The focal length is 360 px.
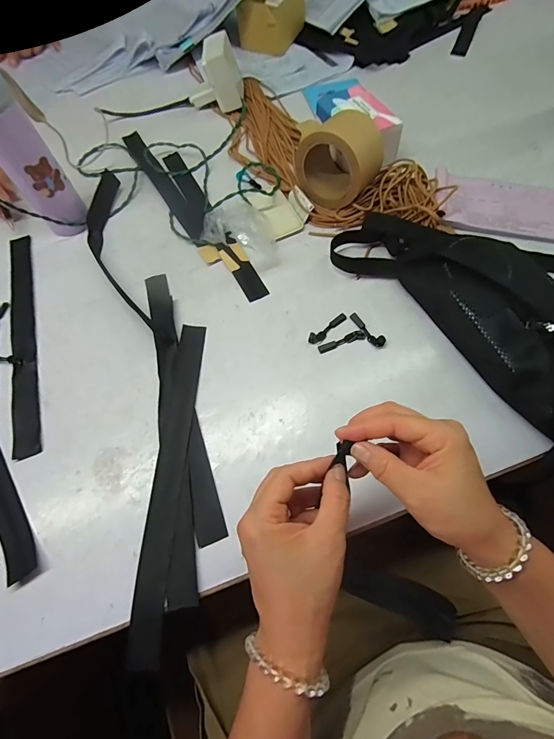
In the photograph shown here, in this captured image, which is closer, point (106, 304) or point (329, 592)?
point (329, 592)

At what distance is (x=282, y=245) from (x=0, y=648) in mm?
538

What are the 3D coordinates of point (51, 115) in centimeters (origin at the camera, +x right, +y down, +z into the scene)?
(-43.2, -48.9, 68.8)

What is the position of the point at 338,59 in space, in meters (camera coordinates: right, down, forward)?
(0.125, -0.632, 0.714)

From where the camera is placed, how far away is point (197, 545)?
1.203ft

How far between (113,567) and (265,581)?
19.6 centimetres

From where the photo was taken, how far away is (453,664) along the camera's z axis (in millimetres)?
323

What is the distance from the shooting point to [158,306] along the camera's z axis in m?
0.490

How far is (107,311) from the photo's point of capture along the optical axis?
0.495 meters

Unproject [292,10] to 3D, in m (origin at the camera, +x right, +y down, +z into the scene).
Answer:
(0.032, -0.726, 0.706)

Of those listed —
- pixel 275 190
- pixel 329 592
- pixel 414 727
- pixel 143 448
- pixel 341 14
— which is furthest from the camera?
pixel 341 14

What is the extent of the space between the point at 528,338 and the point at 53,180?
62.0cm

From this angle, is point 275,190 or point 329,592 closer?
point 329,592

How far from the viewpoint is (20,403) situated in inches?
17.54

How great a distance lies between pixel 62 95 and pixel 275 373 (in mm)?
745

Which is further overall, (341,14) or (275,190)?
(341,14)

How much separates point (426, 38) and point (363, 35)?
0.150 metres

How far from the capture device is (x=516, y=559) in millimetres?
247

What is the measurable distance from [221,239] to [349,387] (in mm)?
277

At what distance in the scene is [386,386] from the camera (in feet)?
1.388

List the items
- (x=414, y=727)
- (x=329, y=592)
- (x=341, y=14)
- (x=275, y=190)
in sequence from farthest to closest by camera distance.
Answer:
1. (x=341, y=14)
2. (x=275, y=190)
3. (x=414, y=727)
4. (x=329, y=592)

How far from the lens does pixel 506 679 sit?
12.23 inches

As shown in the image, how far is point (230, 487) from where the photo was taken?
1.274 feet
